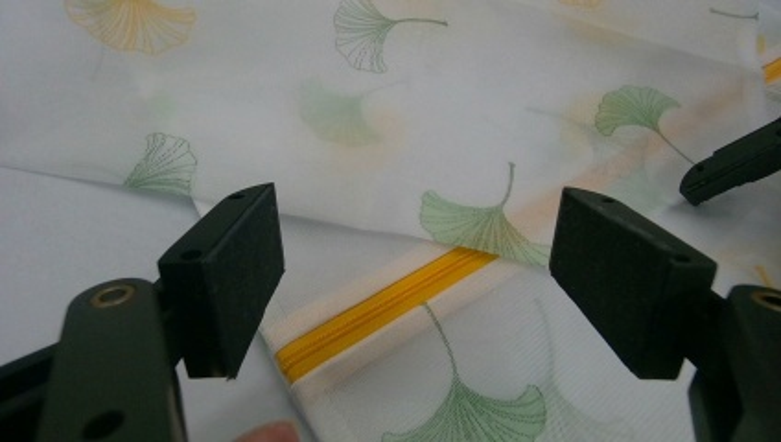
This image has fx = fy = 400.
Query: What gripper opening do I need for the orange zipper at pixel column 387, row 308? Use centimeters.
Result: 1.2 cm
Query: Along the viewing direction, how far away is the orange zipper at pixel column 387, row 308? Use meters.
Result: 0.144 m
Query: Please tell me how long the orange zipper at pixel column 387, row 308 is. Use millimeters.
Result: 83 mm
